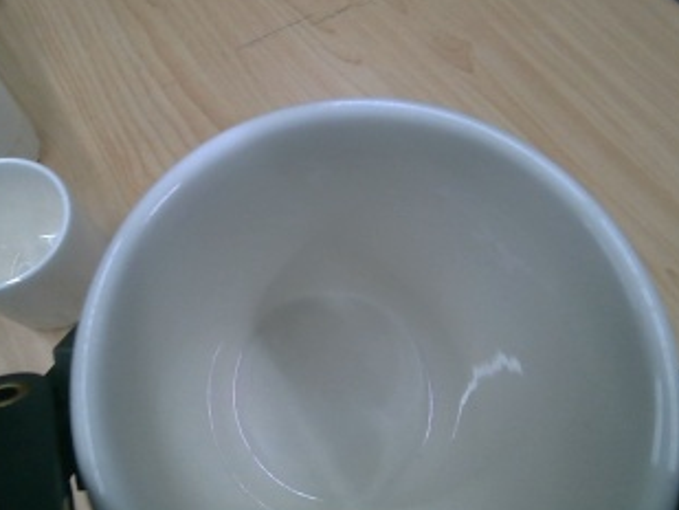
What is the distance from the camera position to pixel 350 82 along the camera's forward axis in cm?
31.8

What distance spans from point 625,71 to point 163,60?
0.320 metres

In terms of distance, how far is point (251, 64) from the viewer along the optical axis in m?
0.314

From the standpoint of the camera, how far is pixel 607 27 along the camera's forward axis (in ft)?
1.205

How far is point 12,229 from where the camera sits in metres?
0.216

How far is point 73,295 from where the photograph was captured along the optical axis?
0.210 meters

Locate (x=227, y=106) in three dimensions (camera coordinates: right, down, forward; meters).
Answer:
(-0.072, -0.095, 0.299)

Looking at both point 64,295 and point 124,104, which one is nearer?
point 64,295

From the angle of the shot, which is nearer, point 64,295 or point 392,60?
point 64,295

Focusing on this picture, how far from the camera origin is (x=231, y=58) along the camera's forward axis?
315 mm

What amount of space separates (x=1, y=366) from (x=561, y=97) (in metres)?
0.374

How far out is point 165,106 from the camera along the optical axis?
294 mm

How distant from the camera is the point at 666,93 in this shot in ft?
1.140

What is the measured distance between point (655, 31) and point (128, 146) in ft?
1.258

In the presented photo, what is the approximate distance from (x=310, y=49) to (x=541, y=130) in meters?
0.162

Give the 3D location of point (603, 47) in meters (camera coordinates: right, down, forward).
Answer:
(0.188, -0.149, 0.359)

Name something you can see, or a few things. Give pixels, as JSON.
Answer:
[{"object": "white bowl", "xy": [381, 319]}]
